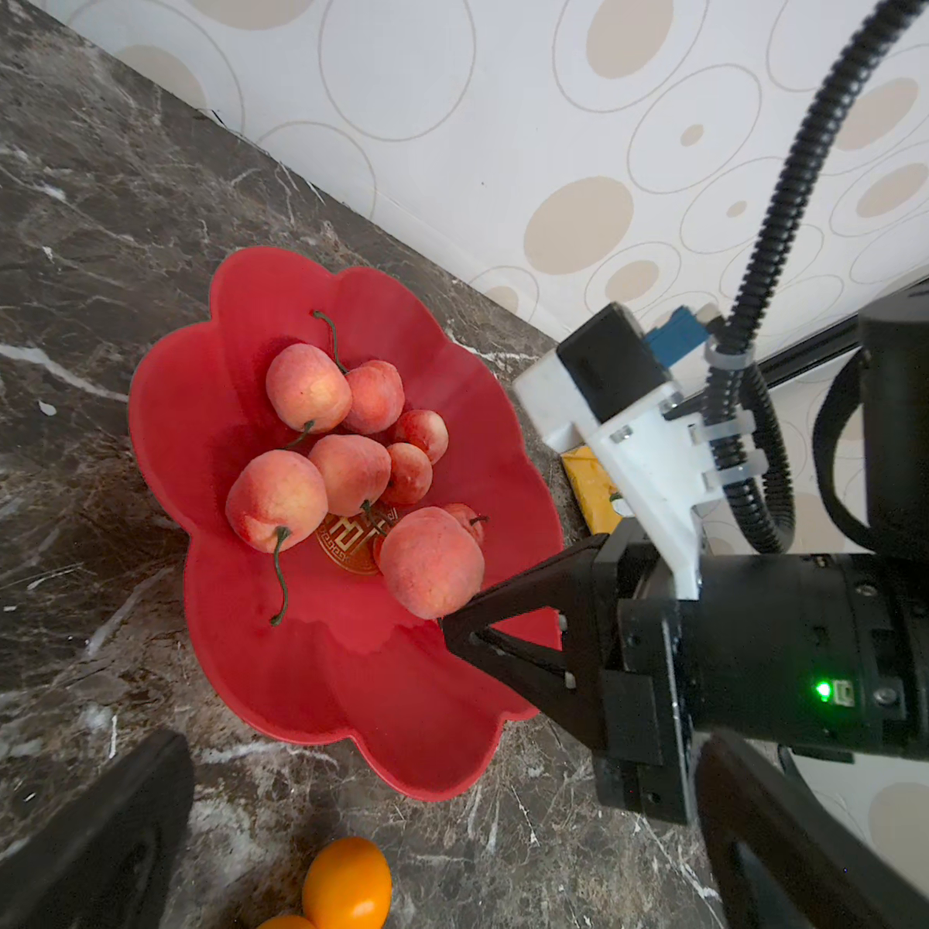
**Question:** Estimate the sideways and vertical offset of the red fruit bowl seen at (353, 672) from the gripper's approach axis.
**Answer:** The in-plane displacement from the gripper axis to the red fruit bowl seen at (353, 672) amounts to 41 mm left and 102 mm down.

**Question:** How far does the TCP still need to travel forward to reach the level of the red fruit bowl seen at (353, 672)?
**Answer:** Estimated 113 mm.

